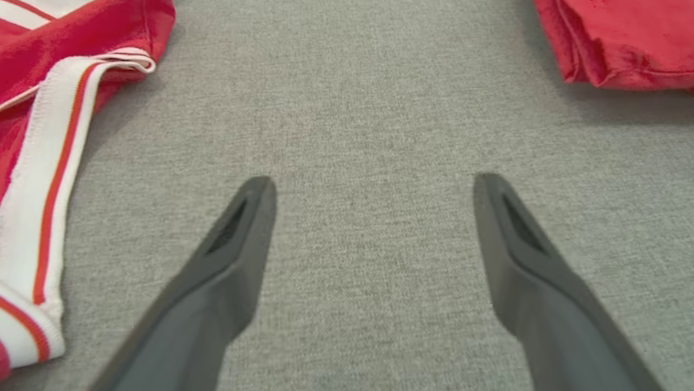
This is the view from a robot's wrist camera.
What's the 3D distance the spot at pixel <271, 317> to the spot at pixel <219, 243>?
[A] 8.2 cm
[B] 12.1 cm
[A]
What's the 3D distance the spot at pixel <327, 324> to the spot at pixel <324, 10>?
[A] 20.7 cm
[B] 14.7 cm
[A]
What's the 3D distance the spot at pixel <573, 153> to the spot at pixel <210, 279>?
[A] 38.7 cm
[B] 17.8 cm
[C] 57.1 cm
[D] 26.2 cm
[B]
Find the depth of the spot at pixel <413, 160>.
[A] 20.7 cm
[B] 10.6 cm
[A]
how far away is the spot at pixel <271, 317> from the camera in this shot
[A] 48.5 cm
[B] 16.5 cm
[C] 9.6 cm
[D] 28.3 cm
[B]
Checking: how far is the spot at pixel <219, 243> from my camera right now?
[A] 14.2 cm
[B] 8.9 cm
[B]
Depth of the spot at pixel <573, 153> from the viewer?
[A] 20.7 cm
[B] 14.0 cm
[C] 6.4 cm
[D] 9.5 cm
[A]
